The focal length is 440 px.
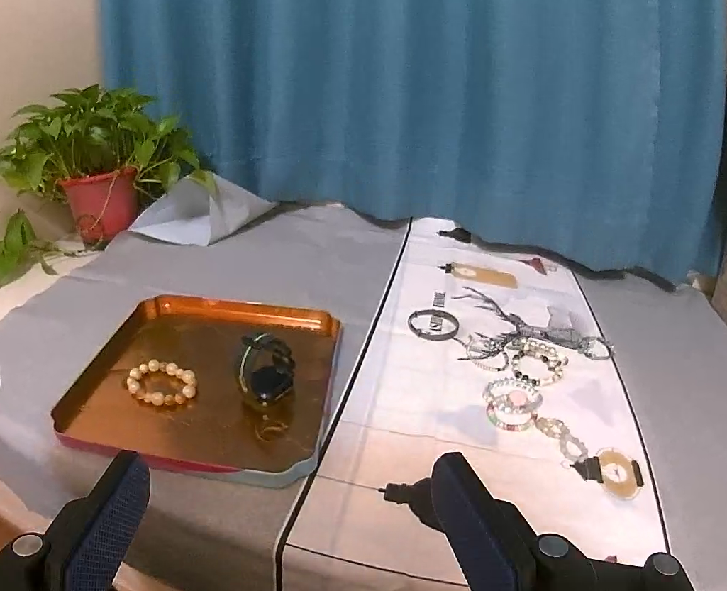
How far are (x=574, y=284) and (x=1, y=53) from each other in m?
1.10

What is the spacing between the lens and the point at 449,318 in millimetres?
556

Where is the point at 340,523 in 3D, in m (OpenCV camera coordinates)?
(-0.012, 0.162, 0.282)

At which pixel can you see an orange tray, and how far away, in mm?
(106, 402), 360 mm

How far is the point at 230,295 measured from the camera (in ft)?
1.86

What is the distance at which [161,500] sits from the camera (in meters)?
0.28

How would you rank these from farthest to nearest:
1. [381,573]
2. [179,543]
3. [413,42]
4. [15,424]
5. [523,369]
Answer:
[413,42] → [523,369] → [15,424] → [179,543] → [381,573]

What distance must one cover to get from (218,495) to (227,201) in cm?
56.9

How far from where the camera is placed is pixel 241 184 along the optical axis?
2.746 feet

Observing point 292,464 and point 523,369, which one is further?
point 523,369

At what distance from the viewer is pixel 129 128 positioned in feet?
2.04

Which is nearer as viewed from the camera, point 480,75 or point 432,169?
point 480,75

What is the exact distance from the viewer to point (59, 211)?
73.5cm

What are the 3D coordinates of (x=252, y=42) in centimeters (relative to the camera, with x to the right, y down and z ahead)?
(-19.3, -49.9, 73.2)

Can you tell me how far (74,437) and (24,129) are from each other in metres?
0.55

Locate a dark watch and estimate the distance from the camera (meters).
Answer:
(264,377), 0.381 meters

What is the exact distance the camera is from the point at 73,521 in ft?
0.21

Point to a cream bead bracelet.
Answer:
(161, 384)

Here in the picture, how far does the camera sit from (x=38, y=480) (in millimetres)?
293

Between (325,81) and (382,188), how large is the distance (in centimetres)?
23.5

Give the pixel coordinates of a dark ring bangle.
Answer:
[434, 324]

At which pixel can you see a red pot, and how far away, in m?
(103, 203), 0.645 m
